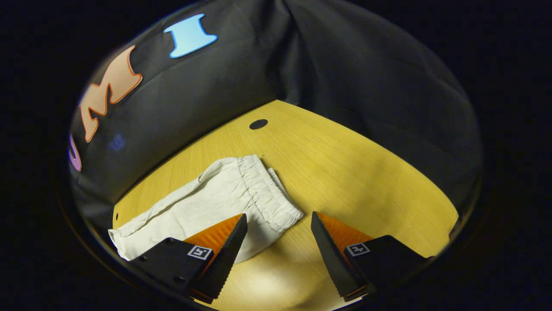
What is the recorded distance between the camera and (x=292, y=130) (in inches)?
12.42

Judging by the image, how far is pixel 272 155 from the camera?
26.7cm

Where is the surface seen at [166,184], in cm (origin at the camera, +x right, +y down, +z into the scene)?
(-31.4, 8.1, 29.7)

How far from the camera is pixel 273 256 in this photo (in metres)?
0.126

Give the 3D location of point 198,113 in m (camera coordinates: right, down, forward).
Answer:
(-0.278, -0.183, 0.411)

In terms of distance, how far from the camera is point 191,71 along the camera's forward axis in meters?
0.297

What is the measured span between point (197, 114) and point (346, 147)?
47.2cm

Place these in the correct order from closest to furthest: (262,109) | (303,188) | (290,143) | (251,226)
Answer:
(251,226) < (303,188) < (290,143) < (262,109)

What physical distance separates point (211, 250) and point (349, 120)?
0.519m

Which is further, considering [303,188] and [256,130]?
[256,130]

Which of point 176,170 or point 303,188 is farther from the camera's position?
point 176,170

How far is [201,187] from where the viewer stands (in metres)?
0.222

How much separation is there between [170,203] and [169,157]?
1.052ft

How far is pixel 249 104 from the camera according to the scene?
494mm

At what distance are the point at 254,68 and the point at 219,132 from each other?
12.00 inches

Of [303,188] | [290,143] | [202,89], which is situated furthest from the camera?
[202,89]

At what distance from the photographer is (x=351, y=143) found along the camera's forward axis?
233 mm

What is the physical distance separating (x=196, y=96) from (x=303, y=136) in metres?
0.385

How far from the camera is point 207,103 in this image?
1.344ft

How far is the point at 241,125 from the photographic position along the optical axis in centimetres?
42.9

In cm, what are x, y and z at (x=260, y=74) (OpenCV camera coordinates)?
(-6.2, -36.7, 44.1)

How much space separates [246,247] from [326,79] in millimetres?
595

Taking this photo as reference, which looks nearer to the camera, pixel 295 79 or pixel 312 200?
pixel 312 200
